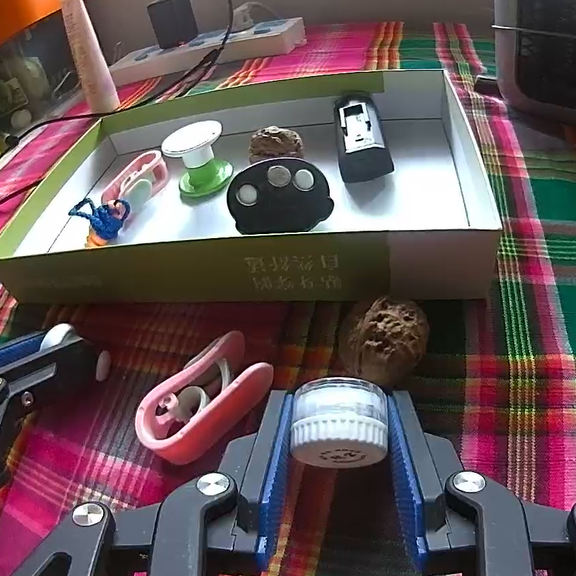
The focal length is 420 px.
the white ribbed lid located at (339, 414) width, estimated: 2.5 centimetres
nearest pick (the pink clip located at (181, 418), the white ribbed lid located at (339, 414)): The white ribbed lid
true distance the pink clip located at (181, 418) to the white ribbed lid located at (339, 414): 5.6 centimetres
